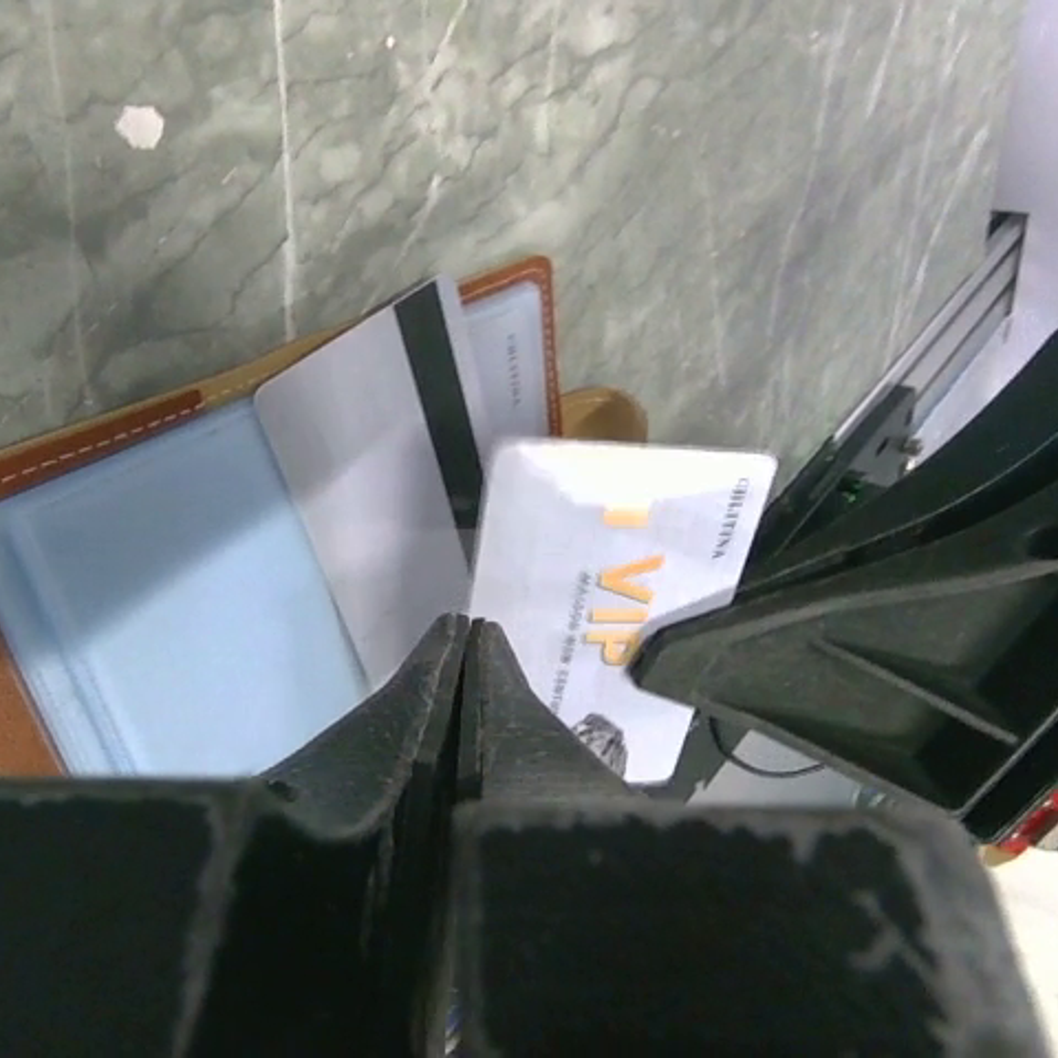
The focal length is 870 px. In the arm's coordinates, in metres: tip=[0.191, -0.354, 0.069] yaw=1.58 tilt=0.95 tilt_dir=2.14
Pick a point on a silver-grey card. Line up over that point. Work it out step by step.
Silver-grey card: pixel (353, 497)
Going straight down, the gripper lands at: (325, 560)
Error right in the image ~ 0.009 m
Error up in the image ~ 0.012 m
Image right, in the arm's axes = (cos(yaw), sin(yaw)) = (cos(1.58), sin(1.58)) = (-0.009, 1.000)
Image up, in the arm's axes = (-sin(yaw), cos(yaw)) = (-1.000, -0.009)
Move = error right * image right + error up * image up = 0.009 * (-0.009, 1.000) + 0.012 * (-1.000, -0.009) = (-0.012, 0.009) m
Target = tip + move = (0.191, -0.354) + (-0.012, 0.009) = (0.179, -0.345) m
Distance to move = sqrt((-0.012)**2 + 0.009**2) = 0.015 m
Lined up to begin with (within 0.02 m)? 0.015 < 0.02, so yes
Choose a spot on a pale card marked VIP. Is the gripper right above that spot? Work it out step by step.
Pale card marked VIP: pixel (607, 563)
Going straight down, the gripper lands at: (325, 560)
Error right in the image ~ 0.026 m
Error up in the image ~ 0.007 m
Image right, in the arm's axes = (cos(yaw), sin(yaw)) = (cos(1.58), sin(1.58)) = (-0.009, 1.000)
Image up, in the arm's axes = (-sin(yaw), cos(yaw)) = (-1.000, -0.009)
Move = error right * image right + error up * image up = 0.026 * (-0.009, 1.000) + 0.007 * (-1.000, -0.009) = (-0.007, 0.026) m
Target = tip + move = (0.191, -0.354) + (-0.007, 0.026) = (0.184, -0.328) m
Distance to move = sqrt((-0.007)**2 + 0.026**2) = 0.027 m
Lined up (within 0.02 m)? 0.027 >= 0.02, so no
